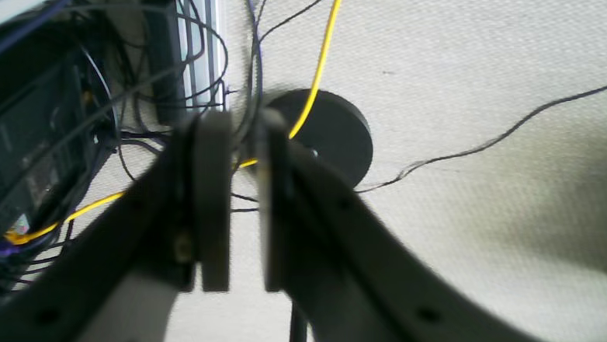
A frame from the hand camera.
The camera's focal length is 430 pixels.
Query: Depth reading at pixel <599, 5> (centimetres)? Round it.
Result: I'd say 60cm.
Query: Compute the norm of the vector from pixel <73, 259> to pixel <150, 107>. I need it in centimetres. Round it.
Result: roughly 65cm
Query: Which lies at a shorter distance from the camera: pixel <73, 259> or pixel <150, 107>?
Result: Going with pixel <73, 259>.
Query: I want to know how far pixel <220, 221> is from the camera. I need it in centimetres. Round it.
Result: It's 9cm away.
Query: Depth estimate for pixel <319, 197>, please. I need it in centimetres. Round it.
Result: It's roughly 9cm from the lens.
